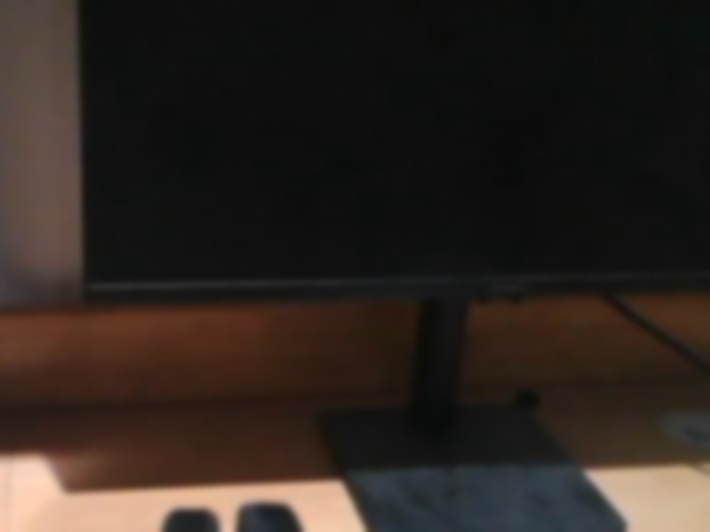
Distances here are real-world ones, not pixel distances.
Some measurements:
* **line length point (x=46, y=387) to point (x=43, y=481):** 11.4cm.
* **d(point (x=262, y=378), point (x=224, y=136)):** 29.7cm.
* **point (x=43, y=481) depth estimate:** 71.3cm.
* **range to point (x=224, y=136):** 61.1cm.
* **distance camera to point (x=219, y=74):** 60.0cm.
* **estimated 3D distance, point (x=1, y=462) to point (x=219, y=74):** 33.0cm.
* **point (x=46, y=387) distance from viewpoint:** 80.9cm.
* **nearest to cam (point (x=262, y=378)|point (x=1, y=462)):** Point (x=1, y=462).
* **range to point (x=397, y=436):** 80.6cm.
